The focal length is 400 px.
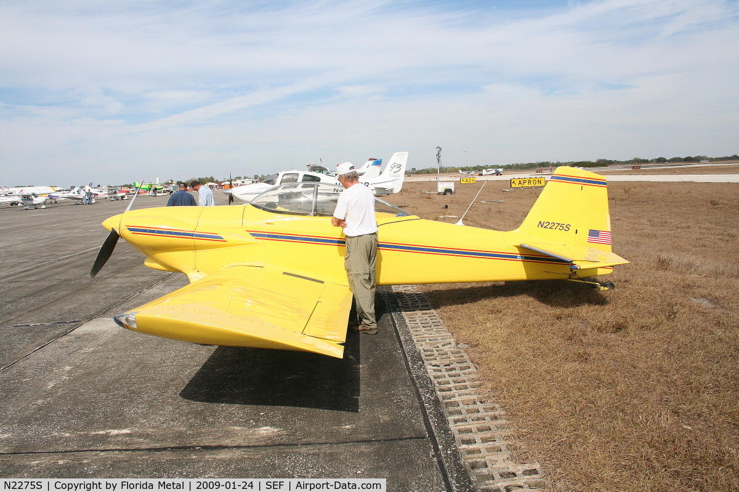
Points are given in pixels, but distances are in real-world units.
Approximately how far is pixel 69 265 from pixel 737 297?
1210cm

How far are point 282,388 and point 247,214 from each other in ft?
7.67

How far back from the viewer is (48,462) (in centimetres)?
265

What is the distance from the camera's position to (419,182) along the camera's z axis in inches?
2862

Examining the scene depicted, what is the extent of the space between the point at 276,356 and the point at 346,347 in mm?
758

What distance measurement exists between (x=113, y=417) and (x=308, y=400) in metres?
1.51

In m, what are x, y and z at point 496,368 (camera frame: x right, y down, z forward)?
(1.19, 1.14, 3.77)

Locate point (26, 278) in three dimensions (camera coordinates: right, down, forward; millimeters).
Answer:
(-6556, 630, 7738)

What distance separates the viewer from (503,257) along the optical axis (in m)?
5.27

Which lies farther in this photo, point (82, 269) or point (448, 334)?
point (82, 269)

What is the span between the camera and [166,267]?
17.1 ft

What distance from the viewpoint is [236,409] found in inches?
129

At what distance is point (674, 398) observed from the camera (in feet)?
10.5

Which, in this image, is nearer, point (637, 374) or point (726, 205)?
point (637, 374)

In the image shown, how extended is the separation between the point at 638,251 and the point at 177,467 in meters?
9.74

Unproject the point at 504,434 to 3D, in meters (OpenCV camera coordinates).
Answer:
(0.95, 1.33, 2.86)

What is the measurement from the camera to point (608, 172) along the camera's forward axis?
226ft

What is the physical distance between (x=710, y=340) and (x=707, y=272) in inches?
151

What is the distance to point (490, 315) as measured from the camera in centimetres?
516

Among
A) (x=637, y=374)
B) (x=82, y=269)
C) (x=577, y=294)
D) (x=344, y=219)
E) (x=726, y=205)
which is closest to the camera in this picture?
(x=637, y=374)

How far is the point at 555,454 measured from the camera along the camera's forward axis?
102 inches

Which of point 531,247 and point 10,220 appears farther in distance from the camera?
point 10,220

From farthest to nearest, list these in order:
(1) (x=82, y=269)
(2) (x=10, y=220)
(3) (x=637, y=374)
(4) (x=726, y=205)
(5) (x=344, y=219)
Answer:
1. (2) (x=10, y=220)
2. (4) (x=726, y=205)
3. (1) (x=82, y=269)
4. (5) (x=344, y=219)
5. (3) (x=637, y=374)
